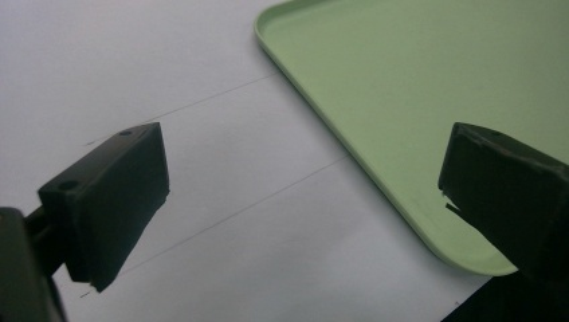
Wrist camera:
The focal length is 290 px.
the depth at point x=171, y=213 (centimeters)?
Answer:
I'd estimate 18.0 centimeters.
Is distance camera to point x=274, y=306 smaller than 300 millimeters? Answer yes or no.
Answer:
yes
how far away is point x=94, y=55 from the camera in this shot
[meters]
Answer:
Its depth is about 0.241 meters.
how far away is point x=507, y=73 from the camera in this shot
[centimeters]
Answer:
Point x=507, y=73 sits about 25.1 centimeters away.
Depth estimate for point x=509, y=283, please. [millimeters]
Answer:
Around 166 millimeters.
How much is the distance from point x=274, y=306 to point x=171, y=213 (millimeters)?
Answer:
They're about 83 millimeters apart.
